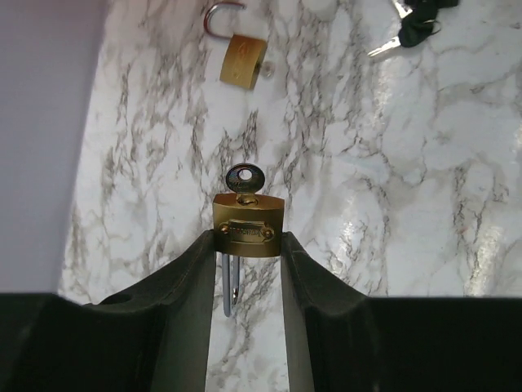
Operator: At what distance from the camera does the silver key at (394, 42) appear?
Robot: 37.5 centimeters
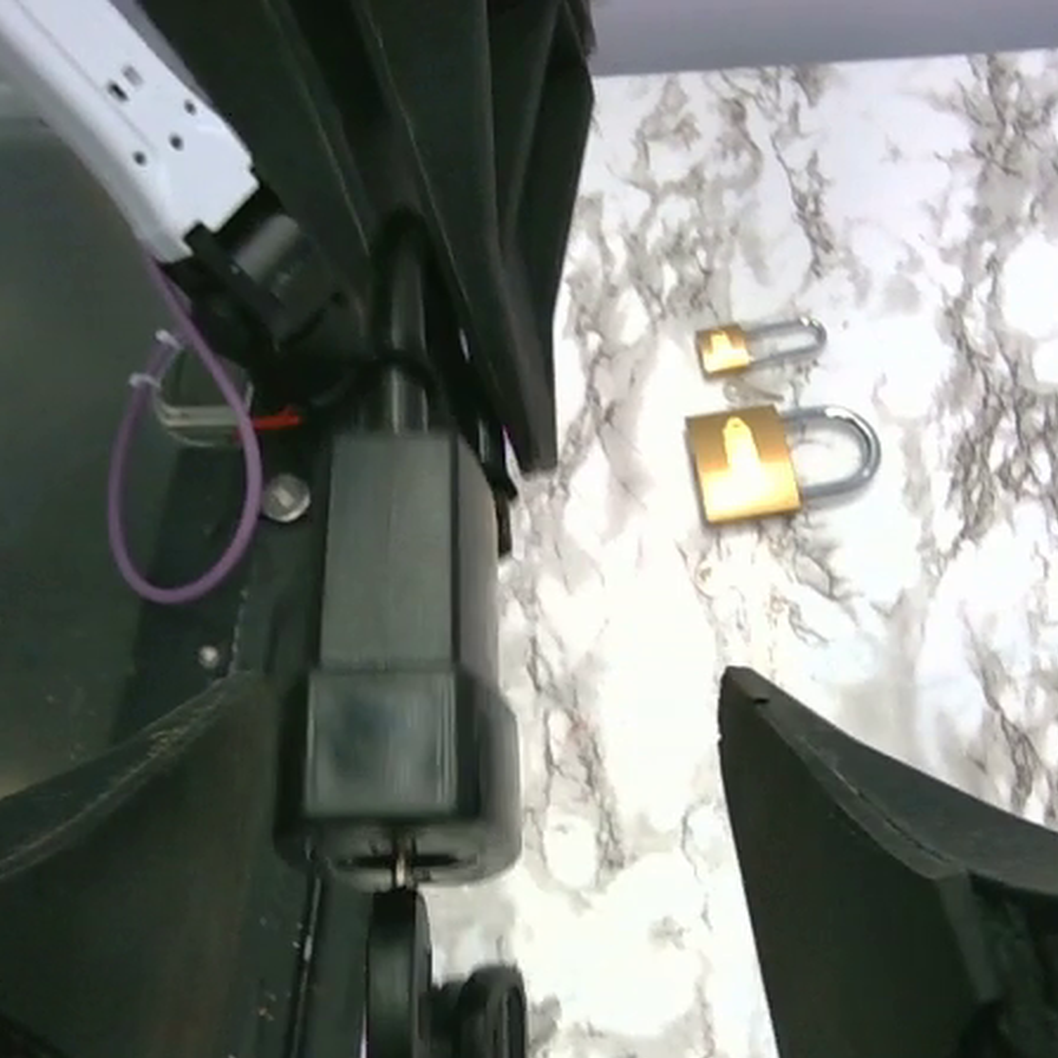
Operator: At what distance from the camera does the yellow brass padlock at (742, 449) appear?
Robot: 50.7 centimeters
